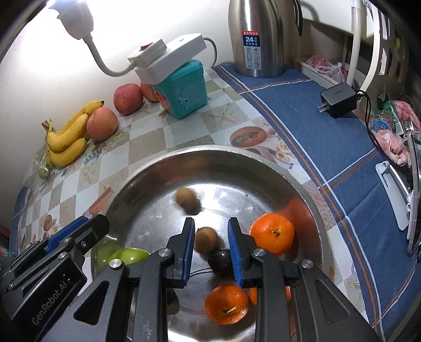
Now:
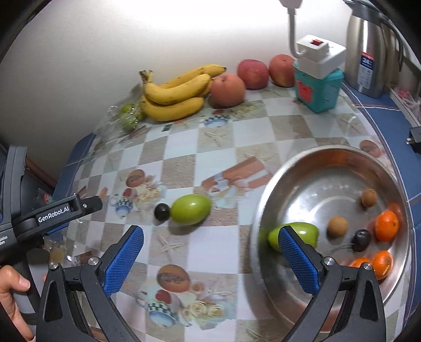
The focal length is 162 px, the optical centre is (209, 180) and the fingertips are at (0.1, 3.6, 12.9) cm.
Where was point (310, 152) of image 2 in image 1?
[143, 169]
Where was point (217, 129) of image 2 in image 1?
[91, 166]
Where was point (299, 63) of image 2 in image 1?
[139, 76]
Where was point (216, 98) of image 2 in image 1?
[91, 135]
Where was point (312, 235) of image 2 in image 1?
[138, 260]
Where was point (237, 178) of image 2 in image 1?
[98, 211]
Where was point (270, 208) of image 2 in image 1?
[111, 239]
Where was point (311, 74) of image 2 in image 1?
[149, 82]
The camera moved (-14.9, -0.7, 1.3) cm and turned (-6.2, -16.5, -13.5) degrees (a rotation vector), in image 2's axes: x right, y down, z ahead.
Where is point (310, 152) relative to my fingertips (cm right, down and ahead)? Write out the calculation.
Same point in image 1: (143, 169)
Lens distortion: too large to triangulate
Depth ≈ 17.3 cm
Right of the camera ≈ 12.7 cm
Down from the camera ≈ -3.6 cm
From the fingertips = (right, down, depth) - fingertips = (12.7, -3.6, 17.3) - (0.1, 3.6, 12.9) = (12.6, -7.2, 4.4) cm
Would the fingertips close on that exact spot? no
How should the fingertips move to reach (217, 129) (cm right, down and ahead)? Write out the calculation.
Same point in image 1: (91, 166)
Lens distortion: too large to triangulate
Depth ≈ 28.6 cm
Right of the camera ≈ 1.4 cm
Down from the camera ≈ -9.5 cm
From the fingertips = (right, down, depth) - fingertips = (1.4, -9.5, 28.6) - (0.1, 3.6, 12.9) = (1.3, -13.1, 15.7) cm
Would the fingertips close on that exact spot? no
